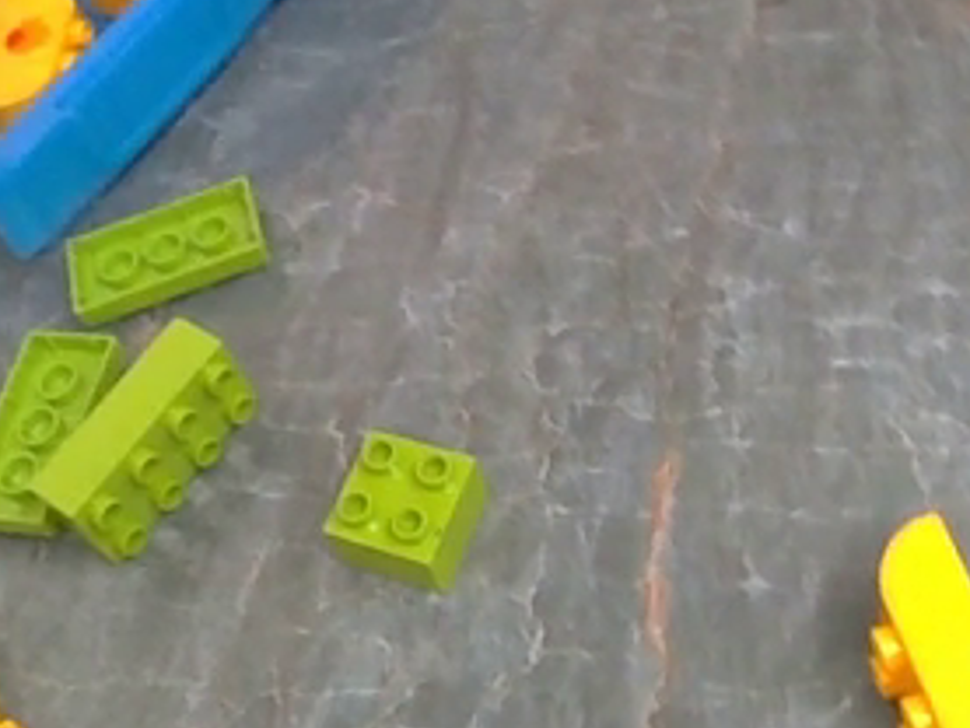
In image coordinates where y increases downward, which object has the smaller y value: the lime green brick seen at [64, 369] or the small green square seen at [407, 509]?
the lime green brick

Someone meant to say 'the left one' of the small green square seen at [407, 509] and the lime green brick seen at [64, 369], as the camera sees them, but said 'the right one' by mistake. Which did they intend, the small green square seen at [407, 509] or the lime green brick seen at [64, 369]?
the lime green brick

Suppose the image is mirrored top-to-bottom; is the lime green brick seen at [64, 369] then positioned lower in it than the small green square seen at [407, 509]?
yes

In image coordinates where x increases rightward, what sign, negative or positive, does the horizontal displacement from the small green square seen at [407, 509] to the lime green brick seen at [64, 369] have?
negative

